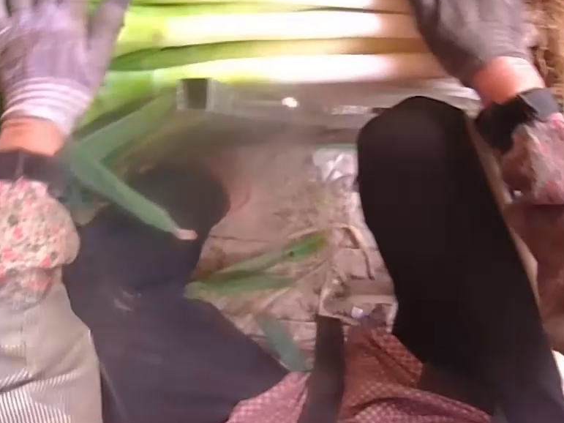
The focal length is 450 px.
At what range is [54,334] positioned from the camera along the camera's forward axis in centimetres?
26.9

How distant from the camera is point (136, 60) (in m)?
0.38

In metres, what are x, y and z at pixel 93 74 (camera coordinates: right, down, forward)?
(-0.145, -0.105, 0.312)

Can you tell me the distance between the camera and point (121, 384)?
32.8 centimetres

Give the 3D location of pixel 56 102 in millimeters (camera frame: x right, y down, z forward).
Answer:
(-169, -81, 299)

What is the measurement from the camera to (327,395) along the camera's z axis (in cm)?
39.7

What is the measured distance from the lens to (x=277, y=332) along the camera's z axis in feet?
2.63

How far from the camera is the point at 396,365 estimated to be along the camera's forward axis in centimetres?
39.3

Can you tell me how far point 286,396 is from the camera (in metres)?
0.38

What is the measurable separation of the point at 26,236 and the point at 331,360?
0.30m

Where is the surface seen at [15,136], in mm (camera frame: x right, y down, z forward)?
(-199, -55, 291)

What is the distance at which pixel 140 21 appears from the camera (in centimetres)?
33.1

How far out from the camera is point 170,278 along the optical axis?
1.472 ft
